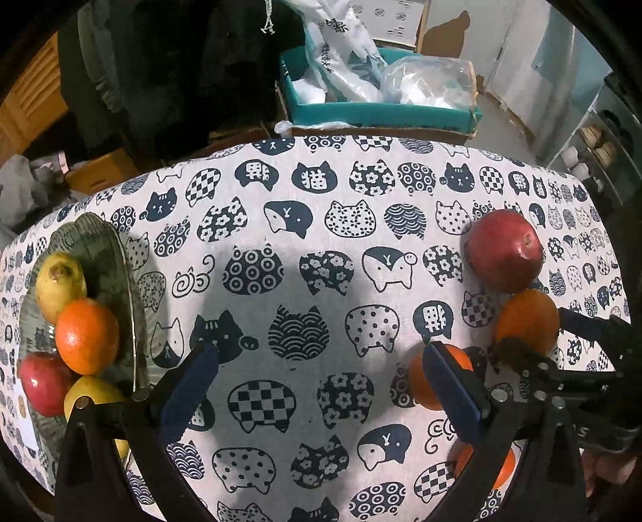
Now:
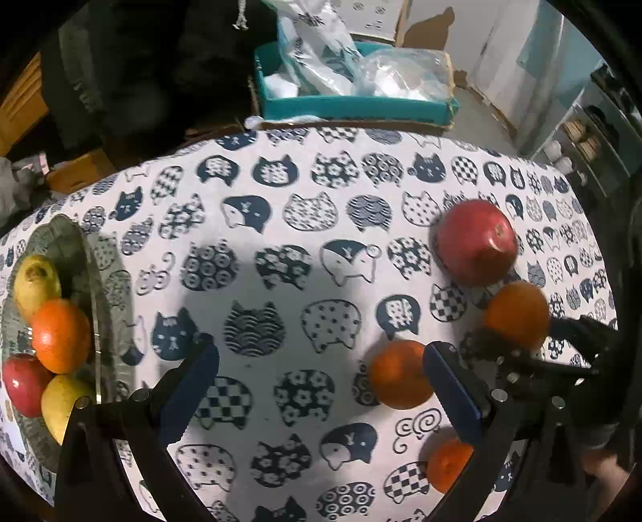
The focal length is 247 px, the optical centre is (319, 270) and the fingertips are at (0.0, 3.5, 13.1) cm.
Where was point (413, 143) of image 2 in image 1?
[444, 153]
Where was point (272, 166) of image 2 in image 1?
[311, 173]
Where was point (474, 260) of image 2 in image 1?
[503, 268]
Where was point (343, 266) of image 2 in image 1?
[383, 273]
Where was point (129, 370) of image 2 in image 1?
[162, 372]
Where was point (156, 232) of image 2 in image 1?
[194, 234]
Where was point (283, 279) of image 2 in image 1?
[327, 284]
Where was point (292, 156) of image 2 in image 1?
[330, 163]
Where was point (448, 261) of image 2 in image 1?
[478, 268]
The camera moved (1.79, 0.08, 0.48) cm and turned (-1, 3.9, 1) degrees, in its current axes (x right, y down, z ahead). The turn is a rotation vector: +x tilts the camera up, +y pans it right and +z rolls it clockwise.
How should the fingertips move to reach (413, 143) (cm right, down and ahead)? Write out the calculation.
Same point in image 1: (444, 153)
Lens distortion: too large to triangulate
Depth ≈ 21.6 cm
Right of the camera ≈ 9.6 cm
Down from the camera ≈ -13.0 cm
From the fingertips = (right, down, depth) − fingertips = (9.6, -13.0, 21.6) − (0.0, 3.5, 13.1) = (9.6, -16.5, 8.5) cm
Would the fingertips close on that exact spot? no
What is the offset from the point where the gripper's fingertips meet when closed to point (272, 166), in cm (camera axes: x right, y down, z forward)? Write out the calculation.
Same point in image 1: (311, 173)
Lens distortion: too large to triangulate
Depth ≈ 19.3 cm
Right of the camera ≈ -4.0 cm
Down from the camera ≈ -8.8 cm
From the fingertips = (right, down, depth) − fingertips = (-4.0, -8.8, 19.3) − (0.0, 3.5, 13.1) = (-4.0, -12.3, 6.2) cm
Would the fingertips close on that exact spot? no
